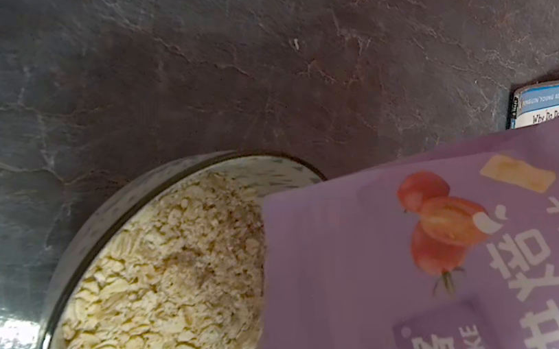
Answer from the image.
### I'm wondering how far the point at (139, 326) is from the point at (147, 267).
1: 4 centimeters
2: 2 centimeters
2: 2 centimeters

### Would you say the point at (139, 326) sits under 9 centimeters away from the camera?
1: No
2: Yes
1: No

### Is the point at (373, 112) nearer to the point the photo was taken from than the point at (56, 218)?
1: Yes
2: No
2: No

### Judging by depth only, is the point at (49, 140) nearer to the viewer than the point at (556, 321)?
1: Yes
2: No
2: No

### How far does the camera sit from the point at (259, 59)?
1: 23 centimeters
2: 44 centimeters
1: 23 centimeters

